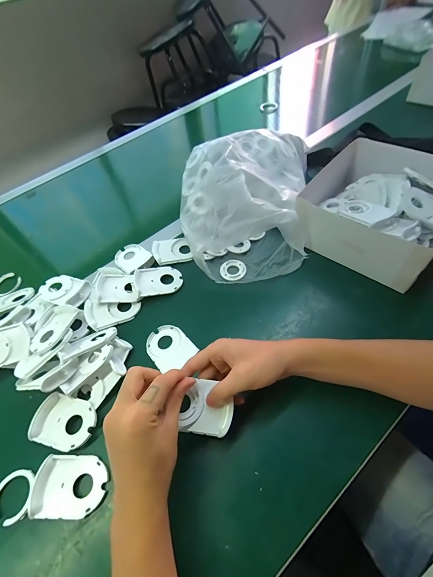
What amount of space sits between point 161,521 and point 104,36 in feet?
7.338

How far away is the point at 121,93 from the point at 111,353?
2052 millimetres

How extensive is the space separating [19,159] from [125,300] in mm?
1960

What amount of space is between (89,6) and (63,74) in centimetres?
38.4

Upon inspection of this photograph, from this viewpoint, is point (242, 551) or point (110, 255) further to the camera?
point (110, 255)

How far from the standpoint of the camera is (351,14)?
1371 mm

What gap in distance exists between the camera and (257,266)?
18.42 inches

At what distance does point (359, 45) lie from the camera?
1.267 metres

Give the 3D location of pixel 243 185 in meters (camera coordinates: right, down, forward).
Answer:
(0.041, -0.158, 0.413)

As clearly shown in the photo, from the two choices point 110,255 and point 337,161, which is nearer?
point 337,161

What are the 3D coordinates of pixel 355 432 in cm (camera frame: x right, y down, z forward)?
(16.1, 16.7, 31.3)

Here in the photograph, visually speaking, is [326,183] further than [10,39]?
No

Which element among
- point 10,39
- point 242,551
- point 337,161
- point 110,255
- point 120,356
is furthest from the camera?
point 110,255

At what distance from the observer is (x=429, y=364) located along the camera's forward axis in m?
0.278

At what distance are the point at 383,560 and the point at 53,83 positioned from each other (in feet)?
8.026

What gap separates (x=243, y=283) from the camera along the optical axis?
445 mm

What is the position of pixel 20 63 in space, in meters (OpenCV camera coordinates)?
(-1.127, -1.293, 1.555)

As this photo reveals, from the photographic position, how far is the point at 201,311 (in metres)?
0.424

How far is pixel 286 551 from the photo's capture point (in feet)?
0.845

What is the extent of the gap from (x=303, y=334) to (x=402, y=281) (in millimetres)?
161

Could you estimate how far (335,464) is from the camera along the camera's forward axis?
0.299 m

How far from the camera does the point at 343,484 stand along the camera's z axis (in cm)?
28.5

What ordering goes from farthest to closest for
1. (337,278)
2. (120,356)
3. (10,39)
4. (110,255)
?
(110,255) → (10,39) → (337,278) → (120,356)
